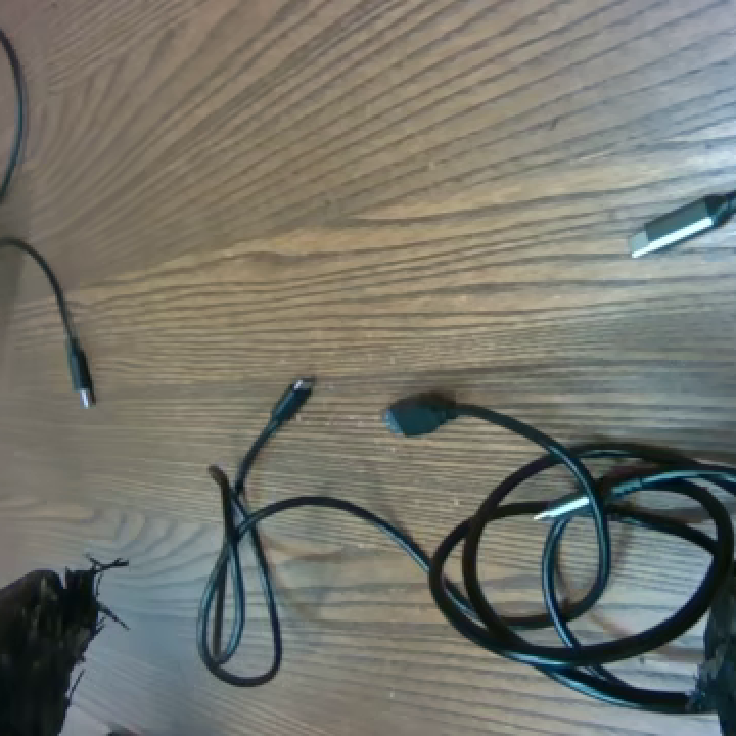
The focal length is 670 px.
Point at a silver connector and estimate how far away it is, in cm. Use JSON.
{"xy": [690, 221], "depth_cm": 21.6}
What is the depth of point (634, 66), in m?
0.221
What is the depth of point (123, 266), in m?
0.417
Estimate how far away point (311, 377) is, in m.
0.338
